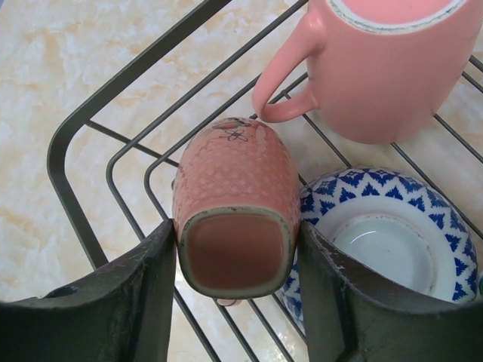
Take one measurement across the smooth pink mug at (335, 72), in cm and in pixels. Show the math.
Physical size ≈ 8.9 cm
Endpoints: (263, 72), (461, 72)
Size in the image = 461 - 263 = 198 px
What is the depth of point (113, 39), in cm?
31.3
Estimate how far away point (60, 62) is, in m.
0.325
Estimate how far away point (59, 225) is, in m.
0.291
